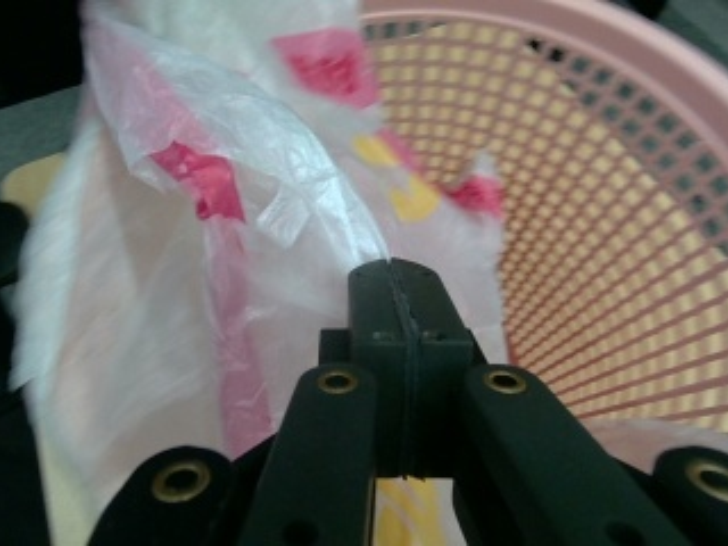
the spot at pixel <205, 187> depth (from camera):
14.8 centimeters
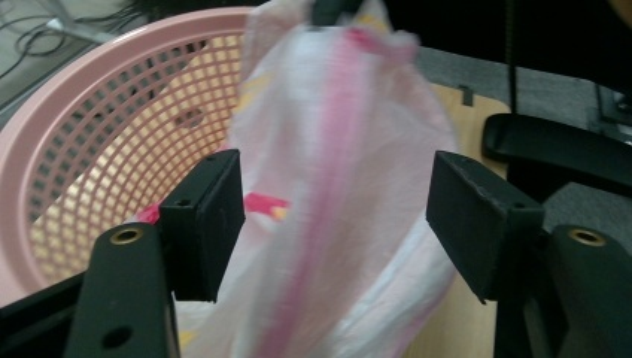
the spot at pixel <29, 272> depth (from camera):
17.3 centimeters
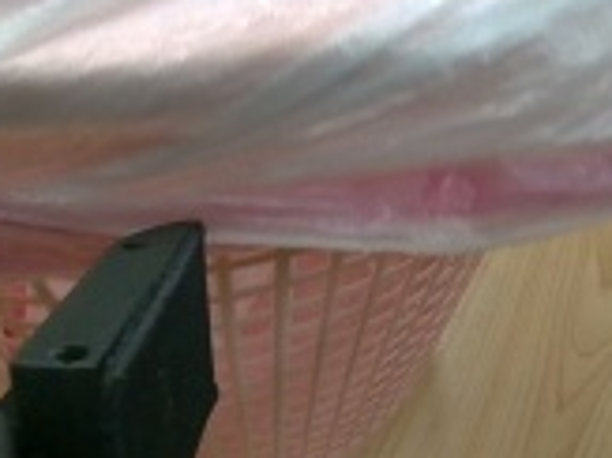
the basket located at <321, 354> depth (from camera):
21.9 centimeters
